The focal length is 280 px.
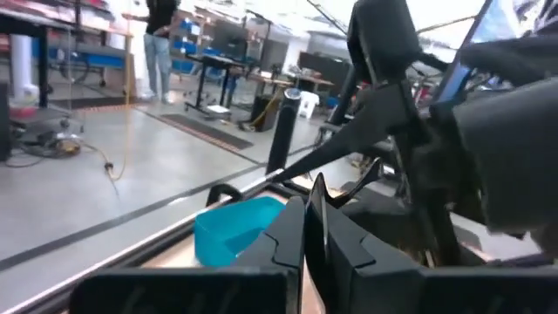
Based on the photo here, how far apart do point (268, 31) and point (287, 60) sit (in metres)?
0.62

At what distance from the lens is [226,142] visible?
3.60m

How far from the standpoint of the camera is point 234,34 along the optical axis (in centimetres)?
408.5

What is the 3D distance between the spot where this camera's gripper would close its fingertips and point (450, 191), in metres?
0.09

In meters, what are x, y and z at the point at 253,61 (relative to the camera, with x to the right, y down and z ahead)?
(-0.476, -1.658, 4.768)

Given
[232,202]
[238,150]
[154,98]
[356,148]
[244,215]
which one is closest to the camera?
[356,148]

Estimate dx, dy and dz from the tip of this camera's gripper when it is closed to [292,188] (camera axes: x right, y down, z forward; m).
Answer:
(0.019, 0.059, 0.650)

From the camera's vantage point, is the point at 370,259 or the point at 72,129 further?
the point at 72,129

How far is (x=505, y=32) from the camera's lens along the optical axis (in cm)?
83.8

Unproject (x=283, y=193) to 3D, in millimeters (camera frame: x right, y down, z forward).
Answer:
(6, 86, 724)

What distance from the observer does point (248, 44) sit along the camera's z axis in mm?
4265

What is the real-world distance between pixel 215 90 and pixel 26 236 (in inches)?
147.05

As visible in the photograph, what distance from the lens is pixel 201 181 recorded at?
249.7 cm

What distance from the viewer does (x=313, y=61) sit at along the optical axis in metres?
5.39

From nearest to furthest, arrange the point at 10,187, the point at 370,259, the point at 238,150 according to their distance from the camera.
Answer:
the point at 370,259, the point at 10,187, the point at 238,150

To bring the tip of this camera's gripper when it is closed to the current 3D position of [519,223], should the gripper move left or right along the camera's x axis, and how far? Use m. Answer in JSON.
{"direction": "right", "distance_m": 0.075}

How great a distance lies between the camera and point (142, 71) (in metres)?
4.45

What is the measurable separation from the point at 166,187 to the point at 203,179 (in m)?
0.36

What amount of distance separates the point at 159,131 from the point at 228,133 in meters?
0.94

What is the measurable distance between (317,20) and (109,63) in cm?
353.9

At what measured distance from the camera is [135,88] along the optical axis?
14.446 ft

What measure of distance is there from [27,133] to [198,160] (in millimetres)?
1447

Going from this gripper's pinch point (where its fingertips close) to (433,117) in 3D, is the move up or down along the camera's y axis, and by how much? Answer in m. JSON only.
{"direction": "up", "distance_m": 0.041}

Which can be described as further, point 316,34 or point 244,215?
point 316,34

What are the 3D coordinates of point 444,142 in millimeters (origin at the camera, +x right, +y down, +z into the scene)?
(84, -9, 145)

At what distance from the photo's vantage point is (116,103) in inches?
151.93

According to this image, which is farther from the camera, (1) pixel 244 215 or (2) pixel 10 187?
(2) pixel 10 187
